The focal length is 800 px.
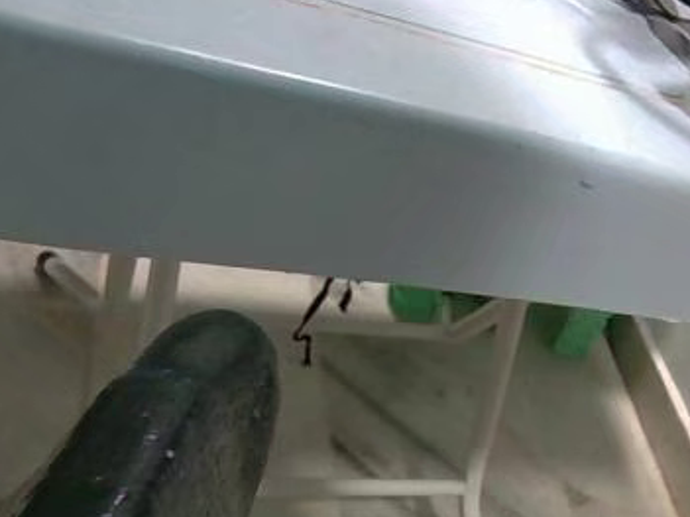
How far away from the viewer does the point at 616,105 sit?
0.18 metres

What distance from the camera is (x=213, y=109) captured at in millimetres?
149

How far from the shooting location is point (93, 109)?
0.479ft

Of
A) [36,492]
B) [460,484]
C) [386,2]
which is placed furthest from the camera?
[460,484]

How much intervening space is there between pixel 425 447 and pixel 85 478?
0.99 metres

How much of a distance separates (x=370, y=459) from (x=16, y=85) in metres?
0.89

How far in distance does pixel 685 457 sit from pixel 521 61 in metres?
1.03

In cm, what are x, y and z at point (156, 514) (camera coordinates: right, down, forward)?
(-1.5, 2.0, 6.5)

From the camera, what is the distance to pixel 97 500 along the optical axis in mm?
63

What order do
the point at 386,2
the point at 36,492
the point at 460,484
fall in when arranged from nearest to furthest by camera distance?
1. the point at 36,492
2. the point at 386,2
3. the point at 460,484

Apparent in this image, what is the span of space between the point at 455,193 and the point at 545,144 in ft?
0.07

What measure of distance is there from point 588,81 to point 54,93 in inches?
4.49

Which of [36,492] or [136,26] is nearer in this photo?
[36,492]

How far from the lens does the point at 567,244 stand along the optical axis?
0.589ft

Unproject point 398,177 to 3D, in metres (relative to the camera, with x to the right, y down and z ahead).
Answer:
(0.011, -0.016, 0.163)

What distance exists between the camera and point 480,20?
191mm

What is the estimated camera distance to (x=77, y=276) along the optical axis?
3.473 feet

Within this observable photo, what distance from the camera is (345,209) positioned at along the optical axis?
0.542 ft

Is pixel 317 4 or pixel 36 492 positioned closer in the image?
pixel 36 492

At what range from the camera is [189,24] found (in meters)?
0.15

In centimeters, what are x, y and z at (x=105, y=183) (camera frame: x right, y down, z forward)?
(-4.3, -1.3, 15.4)

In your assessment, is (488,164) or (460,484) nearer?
(488,164)

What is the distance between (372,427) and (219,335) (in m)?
0.95
